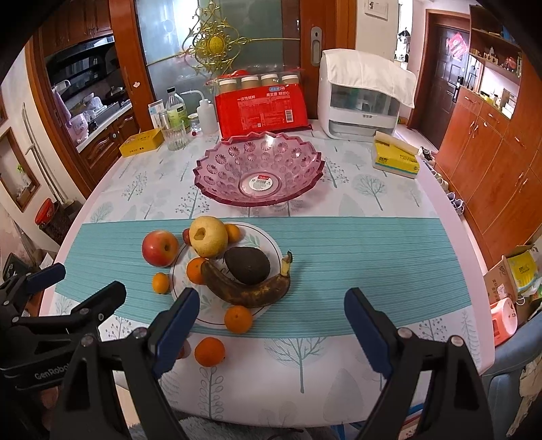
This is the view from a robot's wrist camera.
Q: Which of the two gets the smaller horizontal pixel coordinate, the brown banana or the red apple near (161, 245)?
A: The red apple
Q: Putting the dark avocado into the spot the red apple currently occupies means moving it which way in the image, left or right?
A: Left
